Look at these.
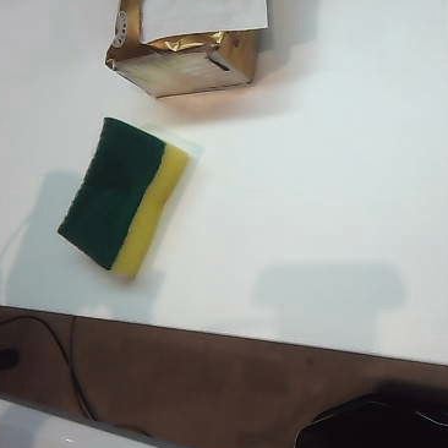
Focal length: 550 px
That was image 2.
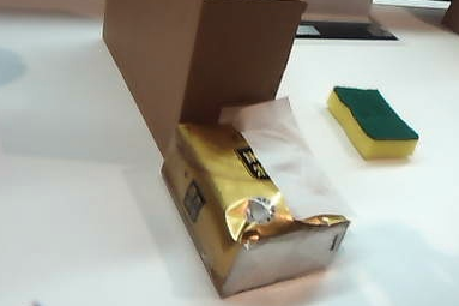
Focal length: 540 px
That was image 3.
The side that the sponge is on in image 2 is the left.
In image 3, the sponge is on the right.
